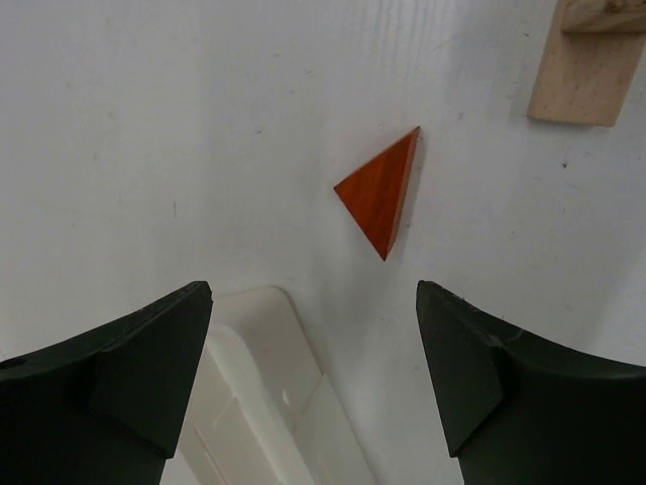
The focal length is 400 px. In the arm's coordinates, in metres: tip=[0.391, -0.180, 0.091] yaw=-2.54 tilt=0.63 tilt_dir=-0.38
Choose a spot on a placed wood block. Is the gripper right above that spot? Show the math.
Placed wood block: at (586, 71)
Where the gripper would land: (365, 231)
Offset right in the image ≈ 0.086 m
Offset up in the image ≈ 0.077 m
Image right, in the arm's axes = (cos(yaw), sin(yaw)) = (cos(-2.54), sin(-2.54)) = (-0.824, -0.566)
Image up, in the arm's axes = (-sin(yaw), cos(yaw)) = (0.566, -0.824)
Move = offset right × image right + offset up × image up = 0.086 × (-0.824, -0.566) + 0.077 × (0.566, -0.824) = (-0.027, -0.112) m
Target = tip + move = (0.391, -0.180) + (-0.027, -0.112) = (0.364, -0.292) m
Distance to move = √((-0.027)² + (-0.112)²) = 0.115 m
Lined up (within 0.02 m)? 0.115 ≥ 0.02, so no
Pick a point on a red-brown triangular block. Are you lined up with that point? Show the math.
Red-brown triangular block: at (373, 191)
Where the gripper would land: (365, 231)
Offset right in the image ≈ 0.012 m
Offset up in the image ≈ 0.030 m
Image right, in the arm's axes = (cos(yaw), sin(yaw)) = (cos(-2.54), sin(-2.54)) = (-0.824, -0.566)
Image up, in the arm's axes = (-sin(yaw), cos(yaw)) = (0.566, -0.824)
Move = offset right × image right + offset up × image up = 0.012 × (-0.824, -0.566) + 0.030 × (0.566, -0.824) = (0.007, -0.032) m
Target = tip + move = (0.391, -0.180) + (0.007, -0.032) = (0.398, -0.212) m
Distance to move = √(0.007² + (-0.032)²) = 0.033 m
Lined up (within 0.02 m)? 0.033 ≥ 0.02, so no
